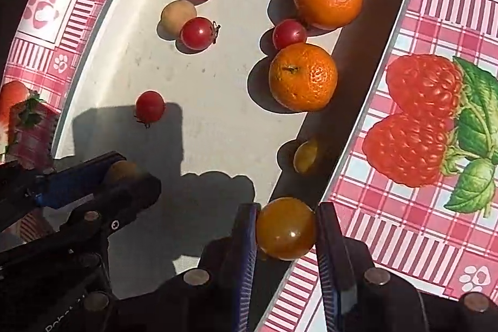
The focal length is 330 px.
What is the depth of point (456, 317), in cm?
6.2
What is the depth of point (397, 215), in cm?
17.6
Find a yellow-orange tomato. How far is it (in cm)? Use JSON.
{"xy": [286, 227], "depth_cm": 10.9}
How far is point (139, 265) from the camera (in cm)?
22.5
